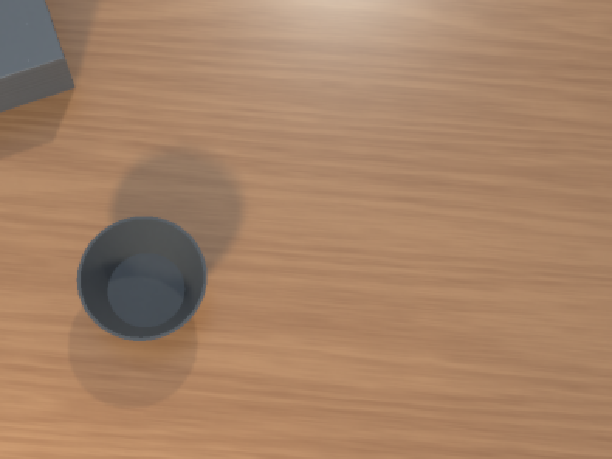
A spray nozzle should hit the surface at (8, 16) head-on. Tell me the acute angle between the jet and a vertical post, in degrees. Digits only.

0

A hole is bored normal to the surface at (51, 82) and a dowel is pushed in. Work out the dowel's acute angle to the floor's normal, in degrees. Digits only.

90

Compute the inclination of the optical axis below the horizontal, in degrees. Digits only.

70

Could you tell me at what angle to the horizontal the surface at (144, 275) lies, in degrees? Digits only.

0

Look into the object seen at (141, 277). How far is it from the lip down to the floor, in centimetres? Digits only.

2.3

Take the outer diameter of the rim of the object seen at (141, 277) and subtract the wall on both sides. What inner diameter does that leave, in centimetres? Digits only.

6.1

